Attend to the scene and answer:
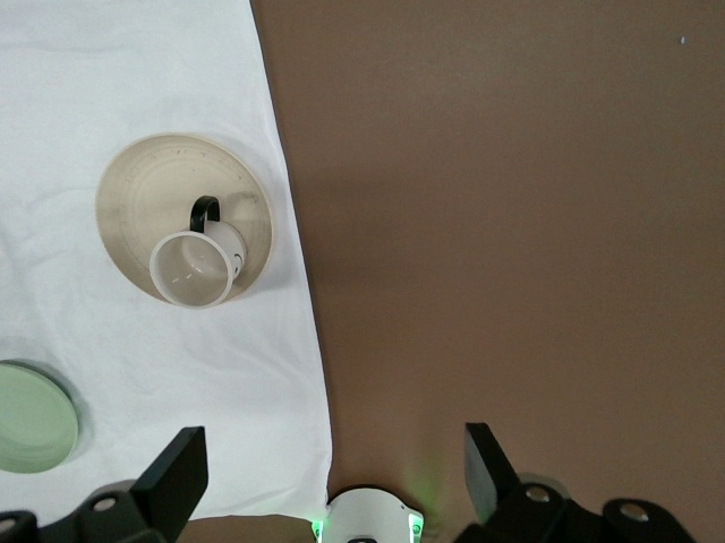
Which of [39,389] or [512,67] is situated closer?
[512,67]

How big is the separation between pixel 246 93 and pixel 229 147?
0.069m

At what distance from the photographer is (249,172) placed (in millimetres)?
553

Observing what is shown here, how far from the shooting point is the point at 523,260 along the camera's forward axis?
58.1 cm

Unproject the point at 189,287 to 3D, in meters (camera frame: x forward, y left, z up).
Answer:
(0.595, 0.239, -0.020)

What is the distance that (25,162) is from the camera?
56.5 cm

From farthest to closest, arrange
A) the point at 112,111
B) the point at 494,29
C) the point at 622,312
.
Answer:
the point at 622,312 → the point at 112,111 → the point at 494,29

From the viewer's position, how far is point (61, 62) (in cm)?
52.5

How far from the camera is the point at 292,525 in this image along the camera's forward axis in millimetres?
754

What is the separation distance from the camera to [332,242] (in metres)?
0.584

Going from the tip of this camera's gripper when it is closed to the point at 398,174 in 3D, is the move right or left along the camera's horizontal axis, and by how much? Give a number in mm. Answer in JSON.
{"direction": "right", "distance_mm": 52}

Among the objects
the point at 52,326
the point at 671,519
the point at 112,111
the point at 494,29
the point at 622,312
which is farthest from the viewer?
the point at 52,326

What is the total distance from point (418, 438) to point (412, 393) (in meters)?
0.083

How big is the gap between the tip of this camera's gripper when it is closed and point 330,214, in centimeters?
43.2

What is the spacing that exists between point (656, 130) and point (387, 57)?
334mm

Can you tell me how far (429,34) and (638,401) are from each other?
0.588 metres

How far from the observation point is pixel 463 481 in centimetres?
70.5

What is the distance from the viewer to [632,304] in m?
0.596

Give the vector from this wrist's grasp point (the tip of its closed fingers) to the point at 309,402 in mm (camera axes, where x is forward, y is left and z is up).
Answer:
(502, 74, -136)

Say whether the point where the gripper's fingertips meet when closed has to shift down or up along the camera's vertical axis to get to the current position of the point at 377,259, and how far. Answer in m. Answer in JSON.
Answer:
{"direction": "up", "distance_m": 0.078}

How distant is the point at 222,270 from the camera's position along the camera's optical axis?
59.9 centimetres

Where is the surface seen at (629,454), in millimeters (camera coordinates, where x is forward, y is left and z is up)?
(675, -411, -282)

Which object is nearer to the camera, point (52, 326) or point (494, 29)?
point (494, 29)

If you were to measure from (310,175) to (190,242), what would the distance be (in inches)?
7.39

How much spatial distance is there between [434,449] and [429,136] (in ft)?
1.546

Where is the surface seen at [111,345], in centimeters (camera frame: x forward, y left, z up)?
(64.9, 37.9, -10.8)

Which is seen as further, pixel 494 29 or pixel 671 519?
pixel 494 29
